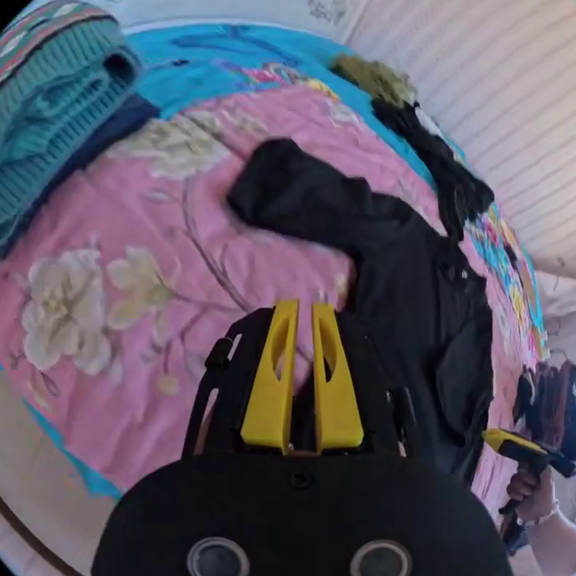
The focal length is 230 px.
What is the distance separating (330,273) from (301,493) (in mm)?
281

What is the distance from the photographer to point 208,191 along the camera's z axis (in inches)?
11.07

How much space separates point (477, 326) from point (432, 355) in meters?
0.246

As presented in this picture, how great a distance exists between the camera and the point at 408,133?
0.667 metres

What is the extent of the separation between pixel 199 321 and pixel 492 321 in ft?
2.355

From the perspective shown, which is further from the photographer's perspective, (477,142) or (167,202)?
(477,142)

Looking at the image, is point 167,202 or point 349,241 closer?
point 167,202

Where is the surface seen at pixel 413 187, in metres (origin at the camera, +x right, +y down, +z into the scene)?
(0.339, -0.283, 0.534)

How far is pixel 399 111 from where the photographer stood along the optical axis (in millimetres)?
672

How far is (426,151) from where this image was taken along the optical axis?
2.188 ft

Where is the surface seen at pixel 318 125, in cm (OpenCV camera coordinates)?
(6.3, -38.1, 45.4)

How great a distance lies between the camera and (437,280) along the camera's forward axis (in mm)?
426

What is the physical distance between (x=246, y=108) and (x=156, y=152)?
234 mm

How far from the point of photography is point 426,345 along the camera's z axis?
35.2 centimetres

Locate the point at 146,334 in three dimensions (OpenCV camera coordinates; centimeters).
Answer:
(-14.0, 4.4, 19.8)

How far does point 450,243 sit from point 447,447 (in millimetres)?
467

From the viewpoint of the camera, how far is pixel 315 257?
1.011ft

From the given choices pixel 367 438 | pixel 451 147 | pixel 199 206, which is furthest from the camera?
pixel 451 147

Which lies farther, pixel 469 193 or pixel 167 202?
pixel 469 193

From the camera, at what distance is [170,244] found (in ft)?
0.763

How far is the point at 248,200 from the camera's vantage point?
29.6 centimetres

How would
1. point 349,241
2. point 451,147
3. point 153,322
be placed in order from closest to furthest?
point 153,322
point 349,241
point 451,147

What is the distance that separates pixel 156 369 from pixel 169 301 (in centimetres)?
6.9
